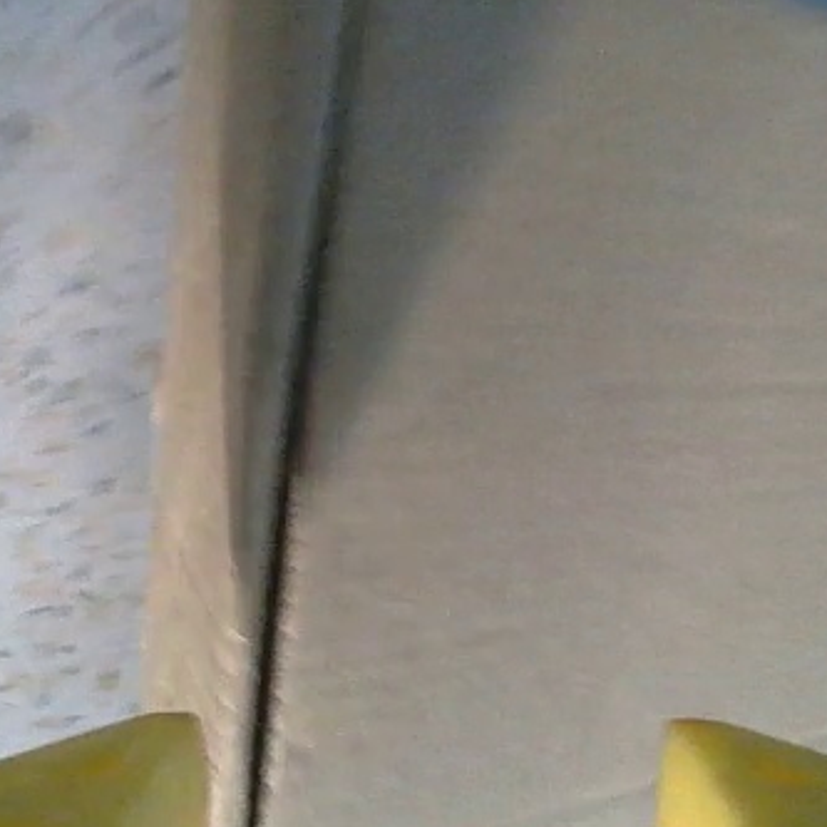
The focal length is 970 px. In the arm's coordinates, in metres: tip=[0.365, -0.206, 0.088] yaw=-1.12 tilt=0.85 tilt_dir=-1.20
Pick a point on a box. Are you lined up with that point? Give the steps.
Box: at (617, 440)
Spot straight below the gripper: (239, 630)
Offset right in the image ≈ 0.051 m
Offset up in the image ≈ 0.009 m
Image right, in the arm's axes = (cos(yaw), sin(yaw)) = (cos(-1.12), sin(-1.12)) = (0.436, -0.900)
Image up, in the arm's axes = (-sin(yaw), cos(yaw)) = (0.900, 0.436)
Move = offset right · image right + offset up · image up = 0.051 · (0.436, -0.900) + 0.009 · (0.900, 0.436) = (0.030, -0.042) m
New position = tip + move = (0.365, -0.206) + (0.030, -0.042) = (0.395, -0.248) m
Length of the move = √(0.030² + (-0.042)²) = 0.052 m
Lined up (within 0.02 m)? 0.052 ≥ 0.02, so no
